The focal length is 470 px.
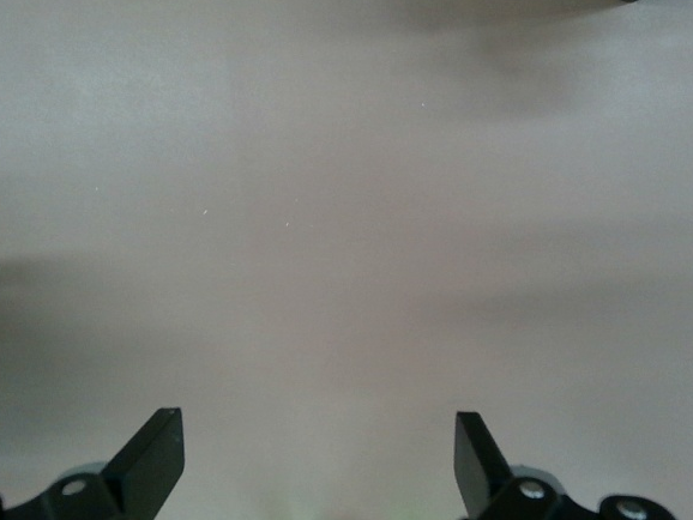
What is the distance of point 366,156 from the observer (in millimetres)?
536

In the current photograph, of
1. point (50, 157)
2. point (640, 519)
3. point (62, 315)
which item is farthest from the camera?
point (62, 315)

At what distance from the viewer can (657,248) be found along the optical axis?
1.821 feet

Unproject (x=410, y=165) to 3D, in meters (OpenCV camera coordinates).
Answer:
(0.075, -0.109, 0.538)

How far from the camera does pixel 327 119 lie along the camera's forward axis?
0.53 meters

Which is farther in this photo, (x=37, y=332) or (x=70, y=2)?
(x=37, y=332)

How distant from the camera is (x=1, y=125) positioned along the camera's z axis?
0.54m

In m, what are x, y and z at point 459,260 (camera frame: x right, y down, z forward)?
(0.138, 0.001, 0.564)

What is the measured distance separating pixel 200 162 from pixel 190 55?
0.384ft

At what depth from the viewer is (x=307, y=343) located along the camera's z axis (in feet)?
1.95

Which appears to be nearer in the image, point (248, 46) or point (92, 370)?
point (248, 46)

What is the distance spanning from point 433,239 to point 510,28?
248mm

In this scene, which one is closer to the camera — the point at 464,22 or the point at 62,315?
the point at 464,22

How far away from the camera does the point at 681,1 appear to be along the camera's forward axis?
49.0cm

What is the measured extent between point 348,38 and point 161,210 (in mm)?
294

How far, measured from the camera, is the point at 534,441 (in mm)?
622

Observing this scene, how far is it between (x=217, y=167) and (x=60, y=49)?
0.21 metres

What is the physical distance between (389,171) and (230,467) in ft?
1.49

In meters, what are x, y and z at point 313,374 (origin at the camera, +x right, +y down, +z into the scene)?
(-0.043, 0.149, 0.605)

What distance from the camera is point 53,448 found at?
2.098ft

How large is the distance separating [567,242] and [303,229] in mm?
320

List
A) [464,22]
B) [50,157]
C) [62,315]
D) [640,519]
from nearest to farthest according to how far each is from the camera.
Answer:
[640,519], [464,22], [50,157], [62,315]

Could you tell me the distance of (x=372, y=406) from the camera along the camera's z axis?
2.015 feet
